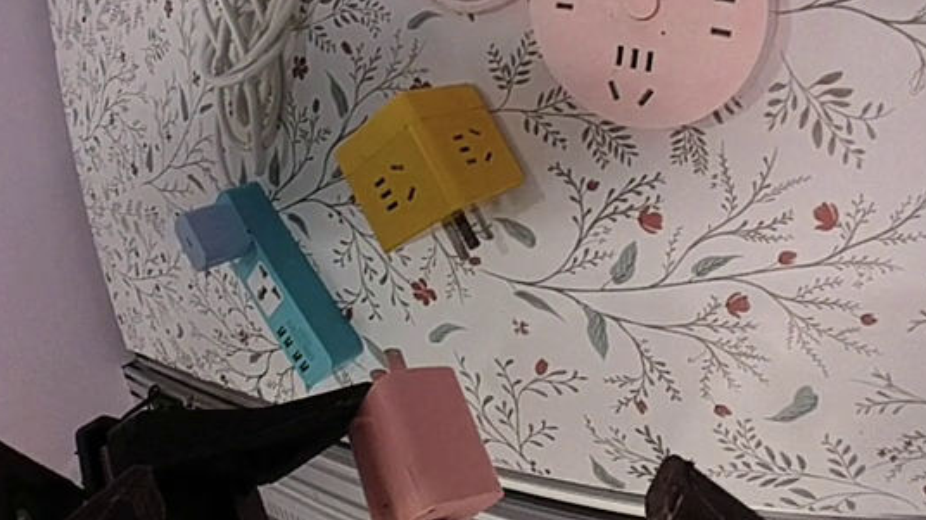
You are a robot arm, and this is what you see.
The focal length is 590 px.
Is the straight-line distance between the gripper's fingertips and the yellow cube at [432, 158] at most 0.1 meters? Return JSON.
Answer: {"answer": false}
Which is farther from the robot gripper's fingertips: the teal power strip, or the pink plug block at [424, 465]? Return JSON.
Answer: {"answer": "teal power strip"}
